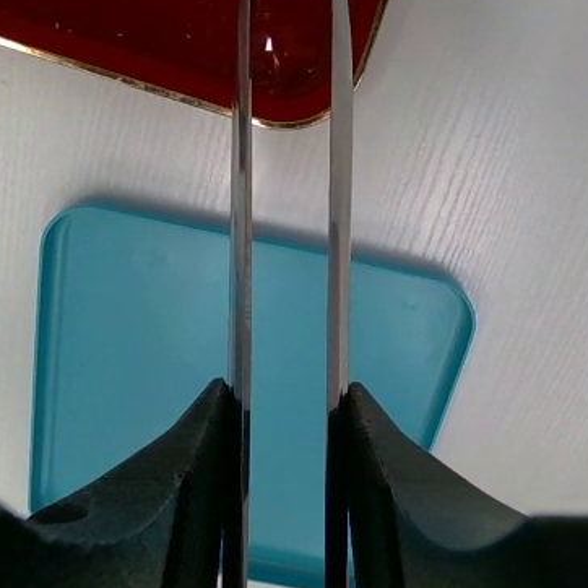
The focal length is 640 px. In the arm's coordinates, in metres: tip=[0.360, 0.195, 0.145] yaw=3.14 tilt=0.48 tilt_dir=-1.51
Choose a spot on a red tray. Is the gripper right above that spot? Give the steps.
Red tray: at (132, 5)
Spot straight below the gripper: (302, 241)
Gap right in the picture ≈ -0.063 m
Gap up in the picture ≈ 0.089 m
Picture right, in the arm's axes = (cos(yaw), sin(yaw)) = (cos(3.14), sin(3.14)) = (-1.000, 0.002)
Picture up, in the arm's axes = (-sin(yaw), cos(yaw)) = (-0.002, -1.000)
Move = gap right × picture right + gap up × picture up = -0.063 × (-1.000, 0.002) + 0.089 × (-0.002, -1.000) = (0.063, -0.089) m
Target = tip + move = (0.360, 0.195) + (0.063, -0.089) = (0.423, 0.106) m
Distance to move = √(0.063² + (-0.089)²) = 0.109 m
Lined up (within 0.02 m)? 0.109 ≥ 0.02, so no
